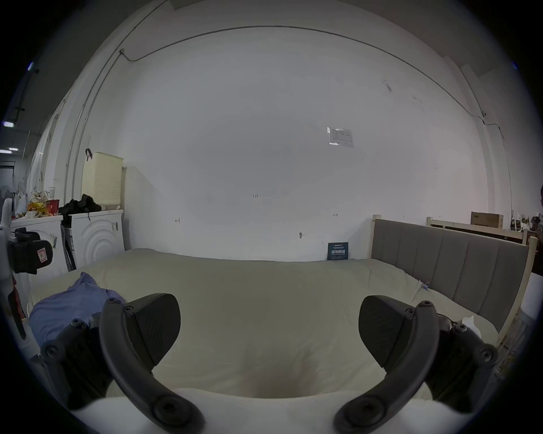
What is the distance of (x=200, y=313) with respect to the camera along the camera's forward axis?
1.563ft

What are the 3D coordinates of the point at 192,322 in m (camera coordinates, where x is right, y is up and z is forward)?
(-0.262, -0.350, 0.417)

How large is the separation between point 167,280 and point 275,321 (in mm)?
584

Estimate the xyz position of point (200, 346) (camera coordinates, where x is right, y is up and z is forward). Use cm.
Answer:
(-19.8, -36.0, 32.2)

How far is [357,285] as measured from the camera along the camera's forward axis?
67.5 centimetres

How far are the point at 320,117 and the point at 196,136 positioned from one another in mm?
1034

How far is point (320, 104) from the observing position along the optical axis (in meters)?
1.108

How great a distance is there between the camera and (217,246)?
117.4cm

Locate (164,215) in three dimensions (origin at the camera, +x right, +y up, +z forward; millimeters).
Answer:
(-905, 14, 1163)

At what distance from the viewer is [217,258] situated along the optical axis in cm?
117.8

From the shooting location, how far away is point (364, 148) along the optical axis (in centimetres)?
113.6

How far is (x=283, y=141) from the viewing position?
1.133 meters

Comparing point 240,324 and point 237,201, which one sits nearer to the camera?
point 240,324

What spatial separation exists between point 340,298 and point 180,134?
5.227ft

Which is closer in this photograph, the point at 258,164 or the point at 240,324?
the point at 240,324

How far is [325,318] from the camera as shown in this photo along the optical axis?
0.470m

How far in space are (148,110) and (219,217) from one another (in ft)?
4.702

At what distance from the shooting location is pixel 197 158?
44.68 inches

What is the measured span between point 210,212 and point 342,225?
102.0 cm

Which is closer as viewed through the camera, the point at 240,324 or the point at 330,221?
the point at 240,324

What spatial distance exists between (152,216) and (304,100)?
1.644 meters
